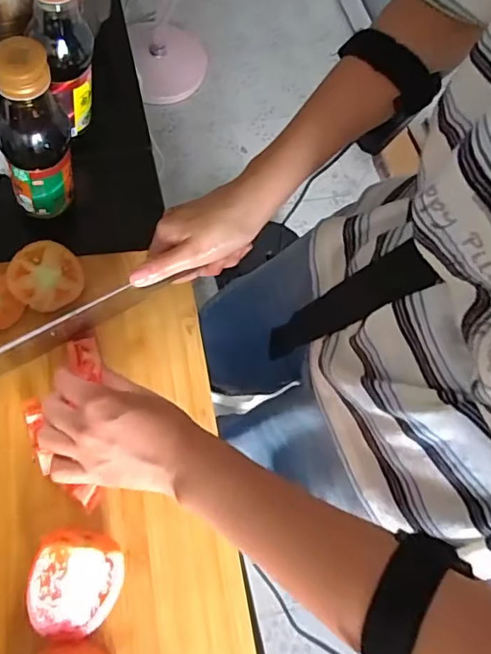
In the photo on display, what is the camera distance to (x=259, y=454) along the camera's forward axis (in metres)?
0.647

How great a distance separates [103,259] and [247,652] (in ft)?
1.124

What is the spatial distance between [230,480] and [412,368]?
0.455 feet

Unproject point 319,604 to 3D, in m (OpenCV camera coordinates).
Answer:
(0.029, 0.133, 0.320)

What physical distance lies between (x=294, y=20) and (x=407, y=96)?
6.496 feet

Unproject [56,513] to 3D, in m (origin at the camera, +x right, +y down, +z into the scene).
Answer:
(-0.164, 0.150, 0.454)

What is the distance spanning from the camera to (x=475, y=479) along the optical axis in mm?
382

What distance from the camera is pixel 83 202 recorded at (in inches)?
23.80

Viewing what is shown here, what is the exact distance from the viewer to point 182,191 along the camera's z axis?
1.559 metres

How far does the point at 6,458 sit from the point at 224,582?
208mm

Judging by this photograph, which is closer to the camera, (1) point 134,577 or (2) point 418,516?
(2) point 418,516

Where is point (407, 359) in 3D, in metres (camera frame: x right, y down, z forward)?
(0.099, 0.012, 0.386)

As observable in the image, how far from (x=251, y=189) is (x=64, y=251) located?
0.207 meters

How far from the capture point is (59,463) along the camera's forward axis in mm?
400

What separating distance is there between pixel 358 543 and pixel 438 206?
184 mm

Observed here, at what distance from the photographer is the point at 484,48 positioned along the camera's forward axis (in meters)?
0.295

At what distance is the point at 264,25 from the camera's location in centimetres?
195.7

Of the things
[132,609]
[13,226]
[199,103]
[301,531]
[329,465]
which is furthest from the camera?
[199,103]

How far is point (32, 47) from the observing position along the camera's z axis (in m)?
0.302

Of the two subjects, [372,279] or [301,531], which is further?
[372,279]

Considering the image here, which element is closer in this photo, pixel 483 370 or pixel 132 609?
pixel 483 370

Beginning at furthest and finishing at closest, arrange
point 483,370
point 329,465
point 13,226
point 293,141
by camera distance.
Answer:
1. point 13,226
2. point 329,465
3. point 293,141
4. point 483,370

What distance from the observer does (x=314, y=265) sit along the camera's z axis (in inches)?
18.77
